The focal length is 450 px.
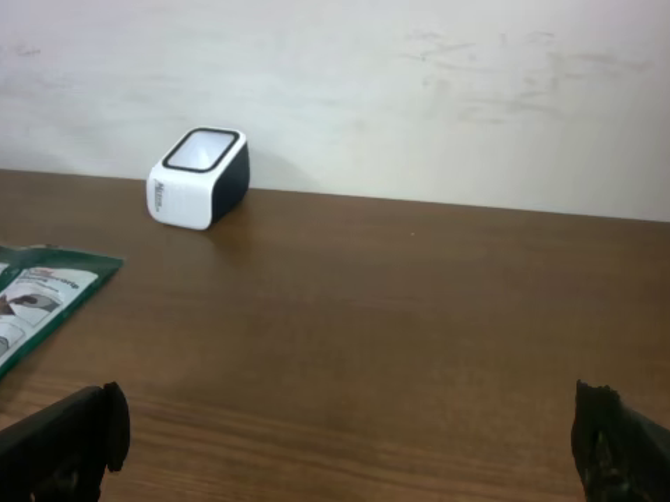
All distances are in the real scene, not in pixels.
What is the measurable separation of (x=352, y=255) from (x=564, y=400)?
0.247 meters

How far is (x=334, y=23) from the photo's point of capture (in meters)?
0.537

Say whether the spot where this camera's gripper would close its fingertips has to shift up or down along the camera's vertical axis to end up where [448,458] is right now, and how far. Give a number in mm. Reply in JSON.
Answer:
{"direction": "down", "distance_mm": 93}

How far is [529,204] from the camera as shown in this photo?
0.605 meters

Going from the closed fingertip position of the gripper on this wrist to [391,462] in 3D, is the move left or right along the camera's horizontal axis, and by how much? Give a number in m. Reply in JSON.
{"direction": "right", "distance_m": 0.034}

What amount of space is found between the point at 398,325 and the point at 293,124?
13.26 inches

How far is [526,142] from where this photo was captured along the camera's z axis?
568mm

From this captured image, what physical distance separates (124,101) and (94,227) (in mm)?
200

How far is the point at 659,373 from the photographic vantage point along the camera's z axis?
34.3 centimetres

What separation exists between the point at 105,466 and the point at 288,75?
55.1cm

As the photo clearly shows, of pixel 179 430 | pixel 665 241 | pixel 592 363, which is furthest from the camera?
pixel 665 241

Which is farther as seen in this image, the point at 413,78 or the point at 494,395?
the point at 413,78

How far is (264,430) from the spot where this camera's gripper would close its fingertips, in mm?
219

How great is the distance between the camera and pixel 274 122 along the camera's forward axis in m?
0.607

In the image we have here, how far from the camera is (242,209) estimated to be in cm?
59.2

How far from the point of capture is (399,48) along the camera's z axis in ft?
1.768

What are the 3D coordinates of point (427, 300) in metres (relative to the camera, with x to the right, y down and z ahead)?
(0.087, 0.046, 0.422)

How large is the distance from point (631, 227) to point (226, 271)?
499mm

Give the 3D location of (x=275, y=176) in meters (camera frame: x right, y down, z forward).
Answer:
(-0.084, -0.106, 0.646)

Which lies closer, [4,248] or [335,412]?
[335,412]

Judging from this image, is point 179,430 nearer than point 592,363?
Yes

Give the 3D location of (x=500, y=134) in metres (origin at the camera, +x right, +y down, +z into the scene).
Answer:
(0.209, -0.147, 0.567)

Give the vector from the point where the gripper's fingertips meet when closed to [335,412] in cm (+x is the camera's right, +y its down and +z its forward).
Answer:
(0.0, 7.5, 21.2)

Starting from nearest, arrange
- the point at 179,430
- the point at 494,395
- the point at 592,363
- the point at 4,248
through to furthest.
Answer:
the point at 179,430 < the point at 494,395 < the point at 592,363 < the point at 4,248

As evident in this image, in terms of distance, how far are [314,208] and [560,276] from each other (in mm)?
304

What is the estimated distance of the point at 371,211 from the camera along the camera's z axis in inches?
23.39

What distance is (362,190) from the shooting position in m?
0.634
